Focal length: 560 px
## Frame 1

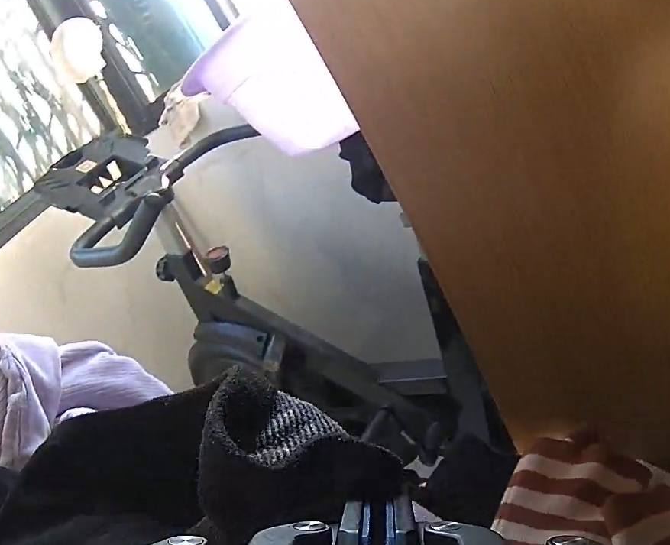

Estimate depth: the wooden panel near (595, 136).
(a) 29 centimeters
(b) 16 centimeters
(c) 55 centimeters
a
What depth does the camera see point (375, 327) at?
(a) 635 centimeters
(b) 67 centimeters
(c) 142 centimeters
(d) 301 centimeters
c
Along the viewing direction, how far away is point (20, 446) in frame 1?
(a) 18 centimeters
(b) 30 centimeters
b
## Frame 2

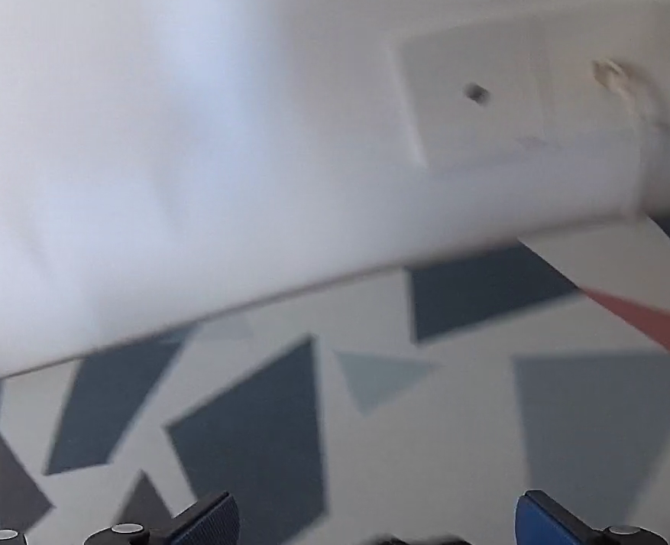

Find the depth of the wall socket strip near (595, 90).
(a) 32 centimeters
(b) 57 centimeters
a
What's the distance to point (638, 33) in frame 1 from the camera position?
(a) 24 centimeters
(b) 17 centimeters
a
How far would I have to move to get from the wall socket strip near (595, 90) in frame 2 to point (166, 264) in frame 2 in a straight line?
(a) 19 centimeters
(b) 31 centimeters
b
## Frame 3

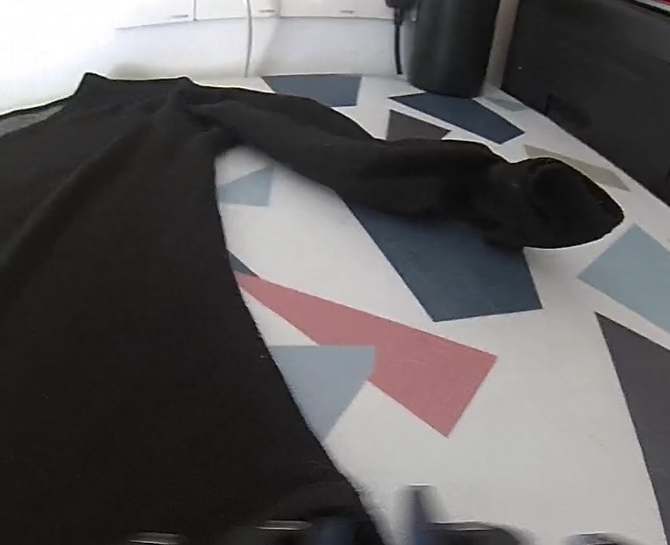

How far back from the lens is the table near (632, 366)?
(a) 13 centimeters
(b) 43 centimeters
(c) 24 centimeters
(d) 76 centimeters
c
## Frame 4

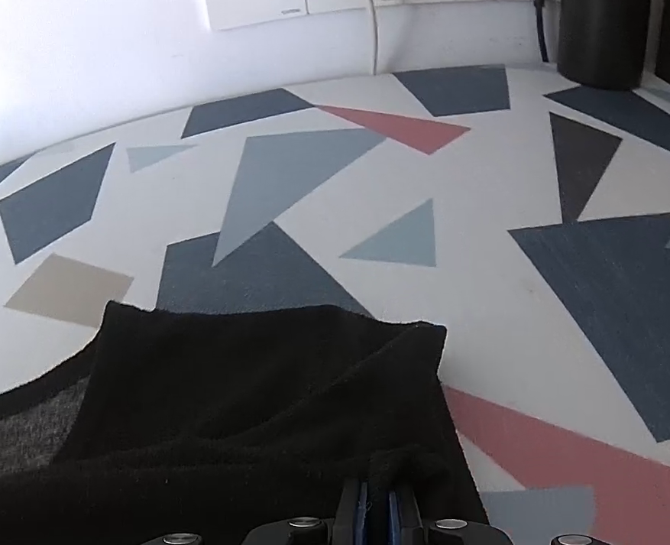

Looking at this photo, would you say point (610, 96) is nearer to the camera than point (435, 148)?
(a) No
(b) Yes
a
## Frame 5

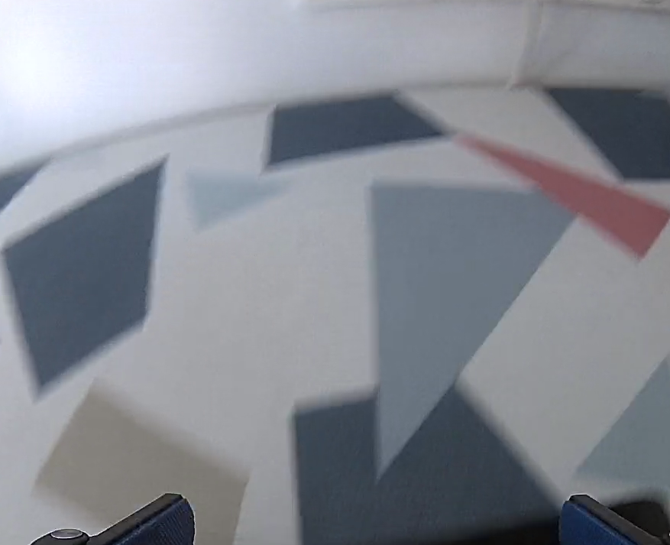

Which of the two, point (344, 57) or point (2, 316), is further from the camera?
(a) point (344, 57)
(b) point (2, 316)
a
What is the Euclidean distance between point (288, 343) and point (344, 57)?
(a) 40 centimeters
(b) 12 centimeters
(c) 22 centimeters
c
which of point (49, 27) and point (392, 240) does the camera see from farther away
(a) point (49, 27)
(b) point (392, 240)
a
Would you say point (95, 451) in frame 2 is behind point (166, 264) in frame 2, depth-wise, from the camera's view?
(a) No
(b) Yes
a
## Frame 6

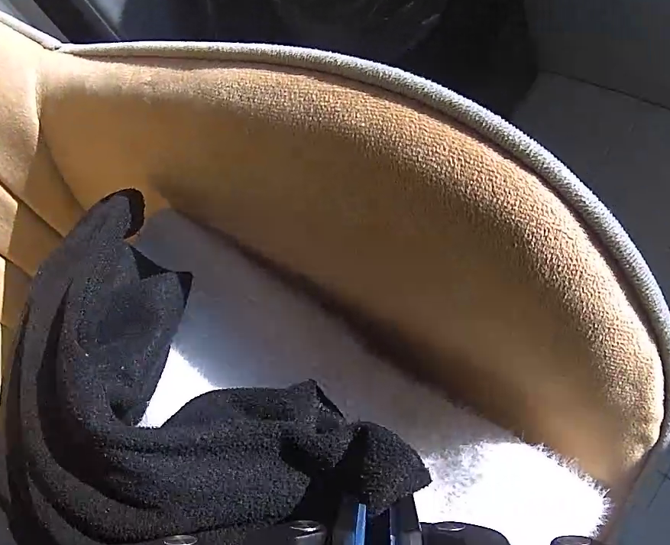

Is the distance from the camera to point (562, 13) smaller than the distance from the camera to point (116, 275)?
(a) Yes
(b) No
b
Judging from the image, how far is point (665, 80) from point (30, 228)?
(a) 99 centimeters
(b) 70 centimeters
a
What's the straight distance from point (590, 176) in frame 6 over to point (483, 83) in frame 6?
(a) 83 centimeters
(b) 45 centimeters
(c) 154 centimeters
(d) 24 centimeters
d
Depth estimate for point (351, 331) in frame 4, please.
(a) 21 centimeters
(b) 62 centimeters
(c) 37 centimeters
a
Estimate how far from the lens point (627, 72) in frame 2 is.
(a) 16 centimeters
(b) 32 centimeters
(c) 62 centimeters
b
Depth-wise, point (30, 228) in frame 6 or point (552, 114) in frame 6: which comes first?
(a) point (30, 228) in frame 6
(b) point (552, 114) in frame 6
a
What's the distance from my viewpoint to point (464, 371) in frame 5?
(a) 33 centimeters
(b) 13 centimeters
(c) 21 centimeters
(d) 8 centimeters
c
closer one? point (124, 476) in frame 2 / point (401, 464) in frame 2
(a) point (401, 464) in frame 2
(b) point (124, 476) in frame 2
a
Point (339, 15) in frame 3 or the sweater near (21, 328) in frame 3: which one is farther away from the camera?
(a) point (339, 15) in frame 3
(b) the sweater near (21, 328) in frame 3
a
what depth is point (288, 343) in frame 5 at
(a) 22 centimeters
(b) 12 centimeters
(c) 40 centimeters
a
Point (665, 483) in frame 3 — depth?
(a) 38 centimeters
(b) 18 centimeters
b
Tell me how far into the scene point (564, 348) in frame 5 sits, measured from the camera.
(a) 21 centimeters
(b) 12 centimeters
a
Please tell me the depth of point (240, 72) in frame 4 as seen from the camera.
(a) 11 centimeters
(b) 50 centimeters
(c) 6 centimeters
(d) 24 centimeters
b
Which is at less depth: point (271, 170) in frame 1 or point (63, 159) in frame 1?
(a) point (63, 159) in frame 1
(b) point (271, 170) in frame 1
a
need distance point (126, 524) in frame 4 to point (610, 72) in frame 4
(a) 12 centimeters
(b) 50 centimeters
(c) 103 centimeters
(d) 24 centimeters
b
